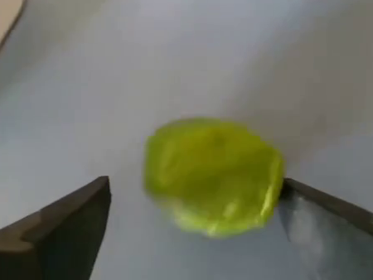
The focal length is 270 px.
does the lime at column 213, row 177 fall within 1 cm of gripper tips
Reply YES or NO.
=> NO
